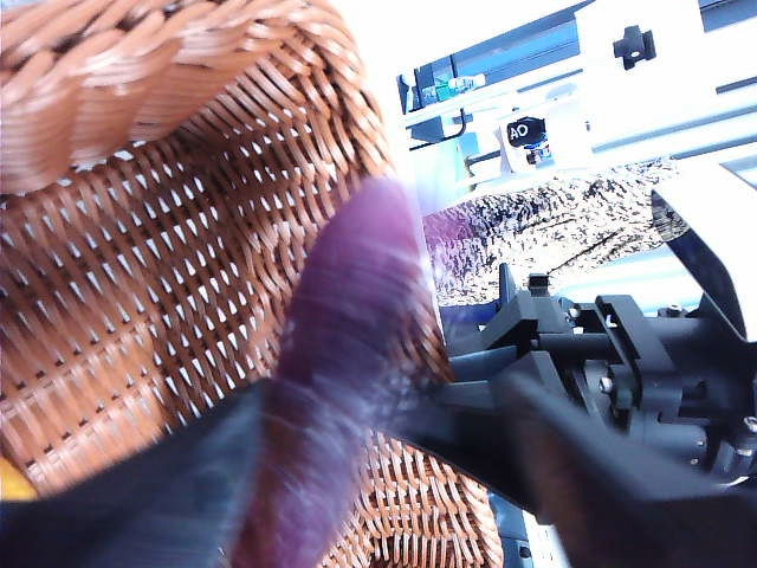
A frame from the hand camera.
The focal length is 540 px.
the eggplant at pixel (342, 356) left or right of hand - Left
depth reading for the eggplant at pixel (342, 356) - 14.4 centimetres
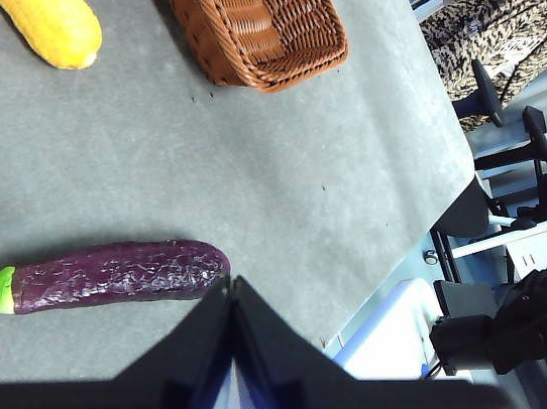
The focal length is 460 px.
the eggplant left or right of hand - Left
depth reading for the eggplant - 26.1 centimetres
